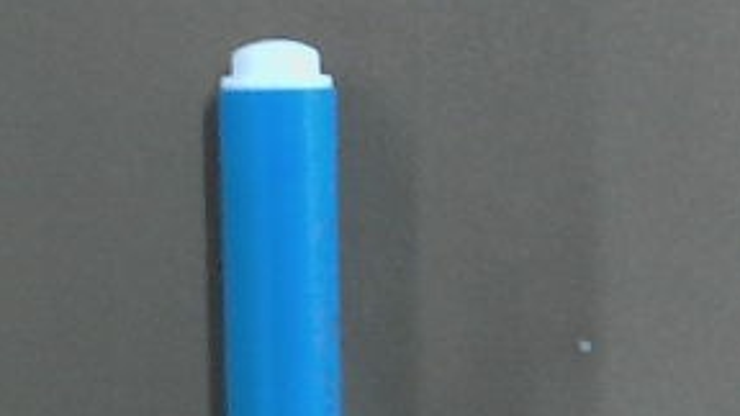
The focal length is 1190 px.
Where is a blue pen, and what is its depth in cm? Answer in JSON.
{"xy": [278, 101], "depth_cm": 15.6}
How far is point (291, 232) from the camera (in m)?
0.15
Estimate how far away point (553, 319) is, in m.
0.17
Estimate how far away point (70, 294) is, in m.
0.17
